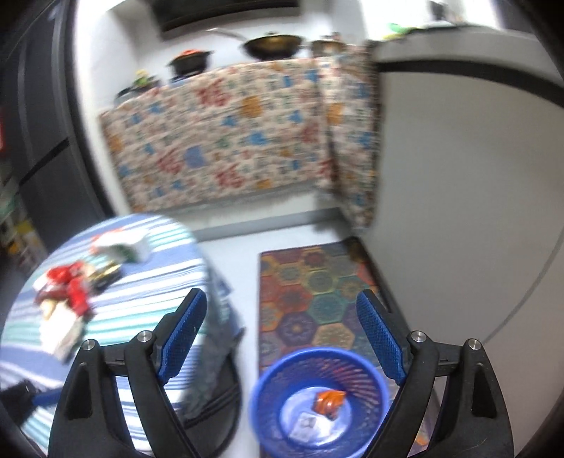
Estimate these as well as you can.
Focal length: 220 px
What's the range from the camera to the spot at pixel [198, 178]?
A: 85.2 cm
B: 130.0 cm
A: 85.2 cm
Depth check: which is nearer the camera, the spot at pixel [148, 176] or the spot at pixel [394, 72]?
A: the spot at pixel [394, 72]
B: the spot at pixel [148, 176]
A: the spot at pixel [394, 72]
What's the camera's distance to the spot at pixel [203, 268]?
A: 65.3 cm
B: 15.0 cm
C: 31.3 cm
C: 31.3 cm
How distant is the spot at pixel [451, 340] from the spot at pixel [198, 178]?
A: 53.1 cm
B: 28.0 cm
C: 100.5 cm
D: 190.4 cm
C: 100.5 cm
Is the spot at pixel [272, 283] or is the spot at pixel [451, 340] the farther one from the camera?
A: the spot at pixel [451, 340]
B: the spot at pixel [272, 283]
B: the spot at pixel [272, 283]
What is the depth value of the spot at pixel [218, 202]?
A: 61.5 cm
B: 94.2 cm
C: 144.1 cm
B: 94.2 cm
